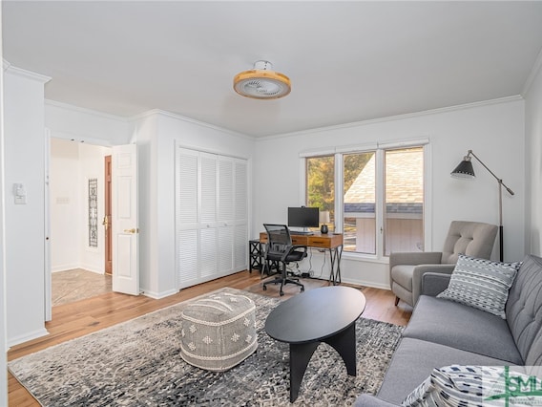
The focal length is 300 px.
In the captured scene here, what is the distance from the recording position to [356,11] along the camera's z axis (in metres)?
1.92

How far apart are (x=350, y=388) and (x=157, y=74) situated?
306 centimetres

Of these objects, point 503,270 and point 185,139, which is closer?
point 503,270

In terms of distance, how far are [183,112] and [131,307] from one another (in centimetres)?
254

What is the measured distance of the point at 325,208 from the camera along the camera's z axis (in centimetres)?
495

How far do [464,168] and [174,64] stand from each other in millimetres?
3172

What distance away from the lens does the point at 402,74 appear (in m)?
2.84

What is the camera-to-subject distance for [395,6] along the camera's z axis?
1863mm

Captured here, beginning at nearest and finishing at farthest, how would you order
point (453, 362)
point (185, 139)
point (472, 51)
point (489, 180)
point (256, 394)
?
point (453, 362) < point (256, 394) < point (472, 51) < point (489, 180) < point (185, 139)

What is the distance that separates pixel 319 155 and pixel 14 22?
12.6 ft

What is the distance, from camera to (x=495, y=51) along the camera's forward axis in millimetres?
2414

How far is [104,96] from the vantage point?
3.41 metres

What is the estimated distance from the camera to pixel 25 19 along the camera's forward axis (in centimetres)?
203

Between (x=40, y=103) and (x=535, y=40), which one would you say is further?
(x=40, y=103)

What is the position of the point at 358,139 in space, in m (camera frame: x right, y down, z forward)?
(1.32, -0.98, 4.57)

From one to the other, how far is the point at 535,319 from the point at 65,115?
4748mm

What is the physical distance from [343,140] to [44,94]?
3.83m

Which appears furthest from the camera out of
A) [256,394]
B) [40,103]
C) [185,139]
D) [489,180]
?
[185,139]

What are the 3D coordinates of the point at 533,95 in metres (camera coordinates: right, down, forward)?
(2.55, -1.05, 2.90)

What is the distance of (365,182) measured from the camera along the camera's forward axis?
4.60 m

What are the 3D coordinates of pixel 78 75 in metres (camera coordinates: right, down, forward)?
(-1.82, -1.21, 2.88)

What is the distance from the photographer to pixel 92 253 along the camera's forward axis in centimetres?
556

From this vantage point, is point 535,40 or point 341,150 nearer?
point 535,40
